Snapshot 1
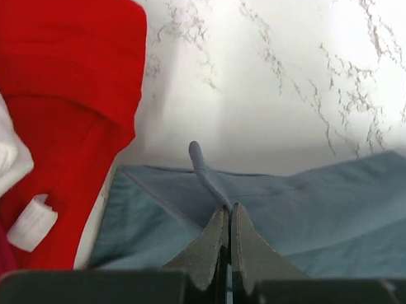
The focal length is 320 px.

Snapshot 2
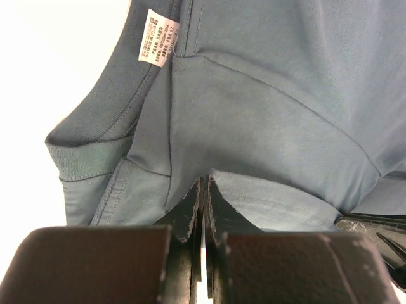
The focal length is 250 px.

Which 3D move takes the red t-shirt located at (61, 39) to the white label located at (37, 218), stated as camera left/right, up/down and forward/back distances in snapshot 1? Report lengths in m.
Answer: left by 0.011 m; down by 0.095 m; back by 0.003 m
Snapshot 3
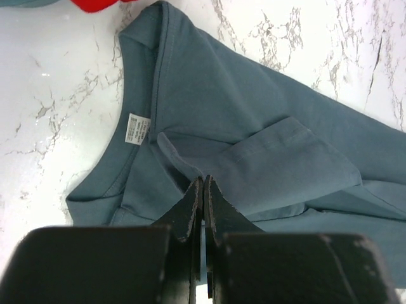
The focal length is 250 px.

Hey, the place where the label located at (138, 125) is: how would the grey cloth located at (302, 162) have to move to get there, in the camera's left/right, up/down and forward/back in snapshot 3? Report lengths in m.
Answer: left by 0.163 m; up by 0.037 m; back by 0.027 m
